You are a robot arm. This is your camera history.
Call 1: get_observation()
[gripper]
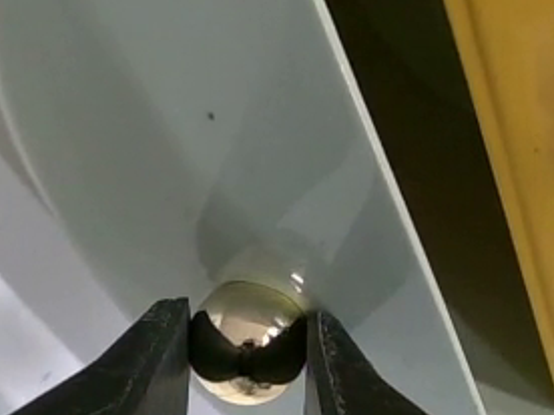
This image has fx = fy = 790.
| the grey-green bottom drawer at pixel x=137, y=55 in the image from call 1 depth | 13 centimetres |
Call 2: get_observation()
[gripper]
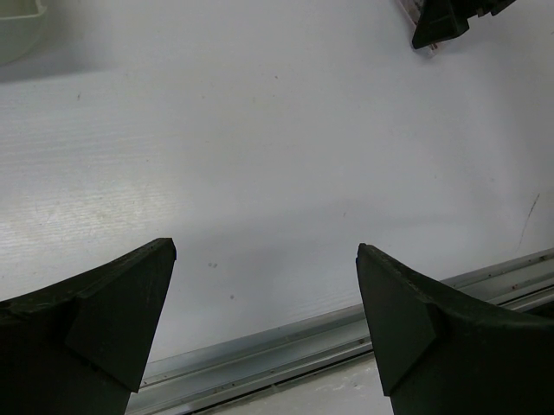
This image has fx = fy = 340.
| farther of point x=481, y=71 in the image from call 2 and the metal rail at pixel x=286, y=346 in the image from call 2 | Point x=481, y=71 in the image from call 2 |
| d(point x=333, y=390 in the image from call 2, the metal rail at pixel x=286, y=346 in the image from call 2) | 8 centimetres |
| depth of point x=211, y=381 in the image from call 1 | 14 centimetres |
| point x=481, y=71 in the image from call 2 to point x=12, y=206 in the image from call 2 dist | 60 centimetres |
